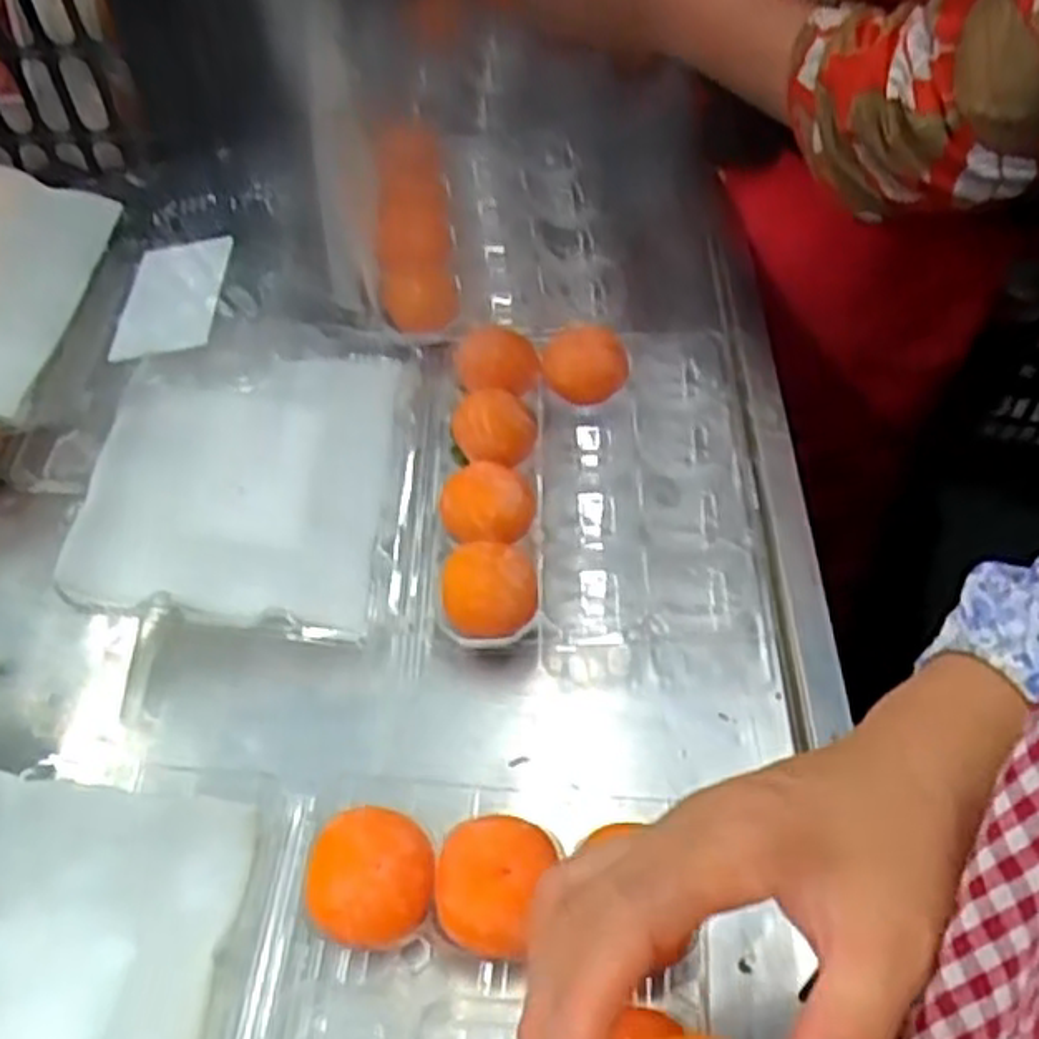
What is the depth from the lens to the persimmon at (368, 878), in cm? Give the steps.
Edge pixels: (368, 805), (368, 951)
True span across the line of sight ≈ 6.1 cm
Apparent span = 951 − 805 = 146 px
Focal length ≈ 1010 px
Distance from the camera = focal length × true span ÷ apparent span = 1010 × 6.1 ÷ 146 = 42.2 cm
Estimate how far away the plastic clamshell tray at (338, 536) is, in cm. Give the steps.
Edge pixels: (77, 513), (745, 508)
True span across the line of sight ≈ 36.6 cm
Apparent span = √((745 − 77)² + (513 − 508)²) = 668 px
Distance from the camera = focal length × true span ÷ apparent span = 1010 × 36.6 ÷ 668 = 55.3 cm
